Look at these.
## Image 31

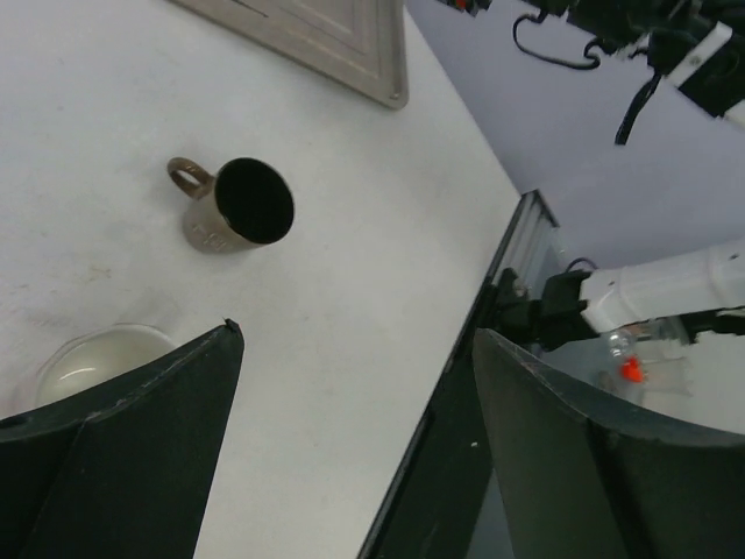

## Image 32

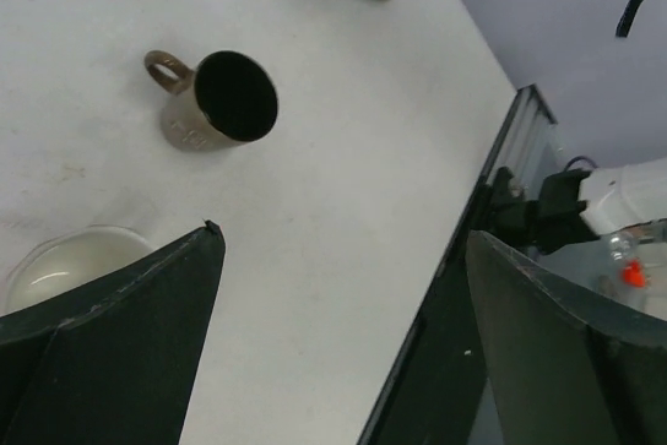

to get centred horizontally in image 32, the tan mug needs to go right.
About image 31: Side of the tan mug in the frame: left.
